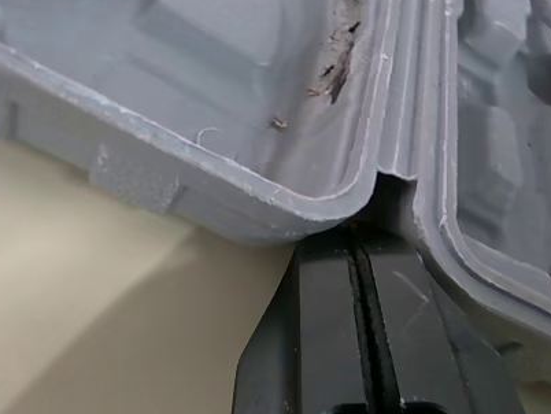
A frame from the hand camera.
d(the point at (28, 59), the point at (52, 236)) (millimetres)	31
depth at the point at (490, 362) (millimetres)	63
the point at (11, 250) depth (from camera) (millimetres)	84
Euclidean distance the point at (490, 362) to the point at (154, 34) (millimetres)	84
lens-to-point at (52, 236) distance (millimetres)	87
